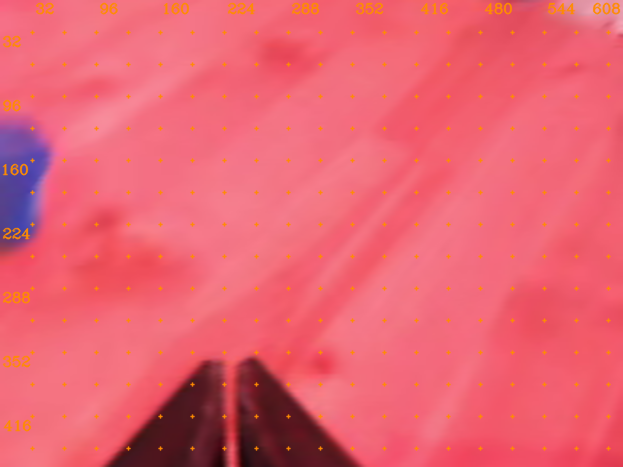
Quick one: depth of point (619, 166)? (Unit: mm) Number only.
498
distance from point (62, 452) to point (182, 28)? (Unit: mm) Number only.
293
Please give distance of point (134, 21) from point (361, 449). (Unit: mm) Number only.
300
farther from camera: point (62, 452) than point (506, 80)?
no
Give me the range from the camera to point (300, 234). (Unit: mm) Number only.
419
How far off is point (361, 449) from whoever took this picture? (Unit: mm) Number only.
336
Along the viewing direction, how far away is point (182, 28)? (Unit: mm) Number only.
545
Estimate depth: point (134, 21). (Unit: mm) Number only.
545
